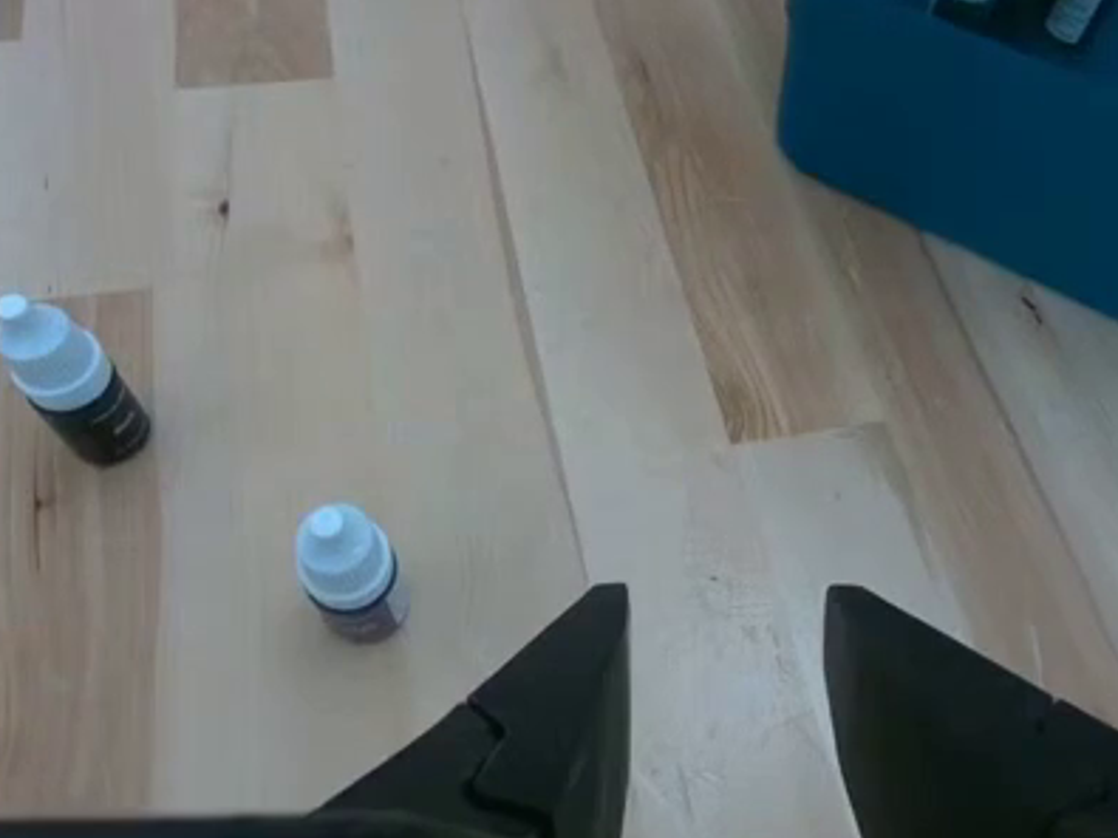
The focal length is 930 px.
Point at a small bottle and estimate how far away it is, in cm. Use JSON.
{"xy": [60, 369], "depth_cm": 18.6}
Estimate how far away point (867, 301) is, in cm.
26.5
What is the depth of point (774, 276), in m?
0.265
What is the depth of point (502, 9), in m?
0.306
